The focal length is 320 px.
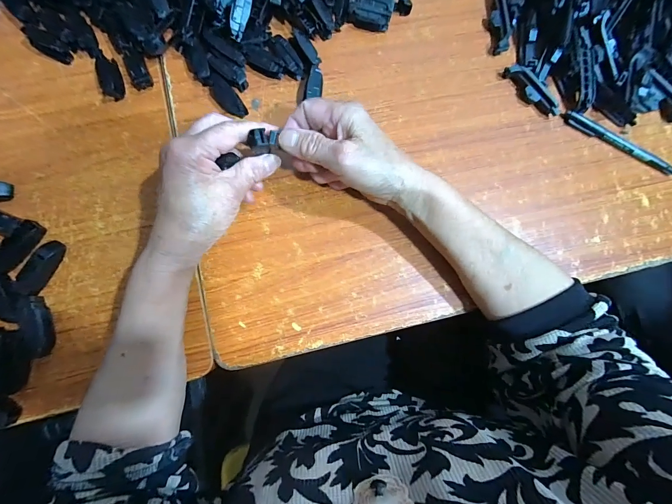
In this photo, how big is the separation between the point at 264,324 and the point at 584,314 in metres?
0.282

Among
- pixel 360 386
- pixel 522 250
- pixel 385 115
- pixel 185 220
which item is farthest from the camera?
pixel 360 386

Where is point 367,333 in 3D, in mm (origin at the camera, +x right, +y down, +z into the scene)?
(31, 81, 318)

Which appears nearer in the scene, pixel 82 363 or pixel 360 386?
pixel 82 363

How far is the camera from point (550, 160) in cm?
35.8

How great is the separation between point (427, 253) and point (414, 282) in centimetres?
3.5

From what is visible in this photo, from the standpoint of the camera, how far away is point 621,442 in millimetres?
197

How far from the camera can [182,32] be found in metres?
0.323

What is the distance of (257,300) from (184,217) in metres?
0.109

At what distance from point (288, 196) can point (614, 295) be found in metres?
0.551

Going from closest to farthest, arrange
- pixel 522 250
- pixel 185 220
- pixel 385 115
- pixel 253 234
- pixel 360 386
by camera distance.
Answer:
1. pixel 185 220
2. pixel 522 250
3. pixel 253 234
4. pixel 385 115
5. pixel 360 386

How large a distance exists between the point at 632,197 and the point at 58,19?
2.144 ft

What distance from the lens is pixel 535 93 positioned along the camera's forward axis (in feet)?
1.171

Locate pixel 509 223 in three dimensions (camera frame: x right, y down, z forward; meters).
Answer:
(0.188, -0.031, 0.347)

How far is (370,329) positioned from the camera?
319 mm

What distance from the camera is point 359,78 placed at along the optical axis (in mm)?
361

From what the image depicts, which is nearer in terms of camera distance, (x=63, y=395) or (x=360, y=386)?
(x=63, y=395)

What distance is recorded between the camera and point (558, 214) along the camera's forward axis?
349 mm

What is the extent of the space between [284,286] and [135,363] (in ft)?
0.450

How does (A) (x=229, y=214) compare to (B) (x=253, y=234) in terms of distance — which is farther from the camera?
(B) (x=253, y=234)

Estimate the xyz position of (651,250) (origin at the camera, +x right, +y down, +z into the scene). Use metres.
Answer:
(0.349, -0.002, 0.352)

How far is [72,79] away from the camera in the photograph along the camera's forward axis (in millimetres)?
342

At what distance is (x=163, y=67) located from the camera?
0.345 metres
